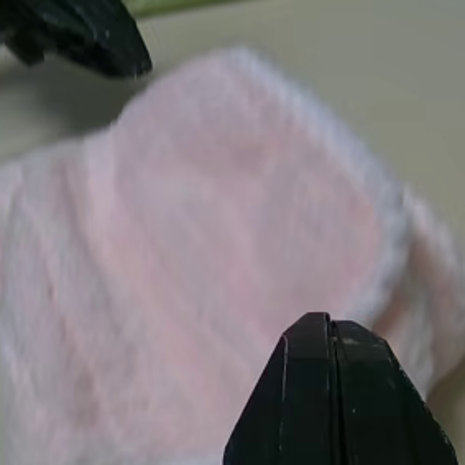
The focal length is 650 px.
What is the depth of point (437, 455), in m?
0.09
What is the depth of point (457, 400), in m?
0.19
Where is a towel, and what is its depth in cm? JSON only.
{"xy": [142, 258], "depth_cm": 17.8}
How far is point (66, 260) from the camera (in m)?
0.17
